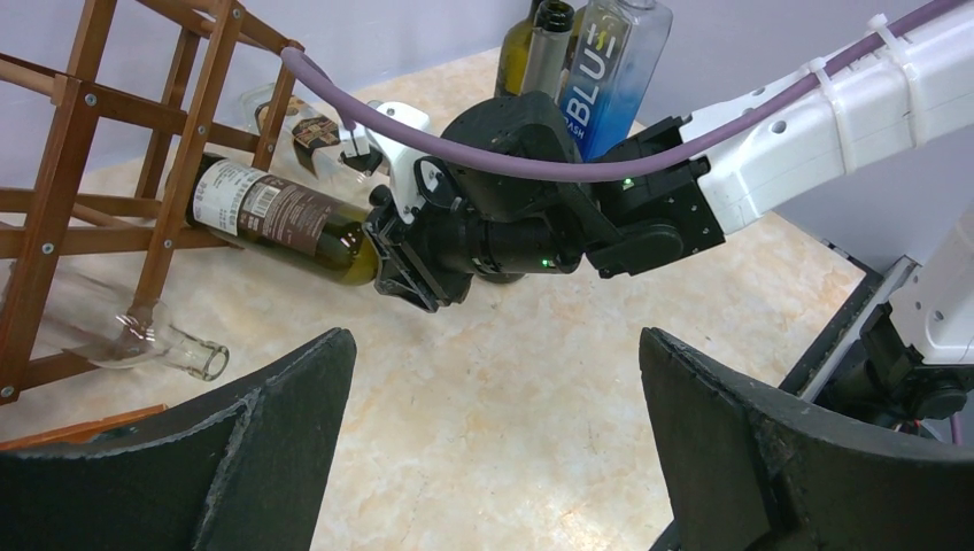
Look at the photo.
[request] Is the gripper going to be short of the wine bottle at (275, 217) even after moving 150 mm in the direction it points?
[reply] yes
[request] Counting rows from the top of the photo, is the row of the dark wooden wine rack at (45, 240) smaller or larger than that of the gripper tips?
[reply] smaller
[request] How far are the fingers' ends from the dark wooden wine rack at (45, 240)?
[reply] 353 mm
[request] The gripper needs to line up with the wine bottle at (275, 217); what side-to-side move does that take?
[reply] left 189 mm
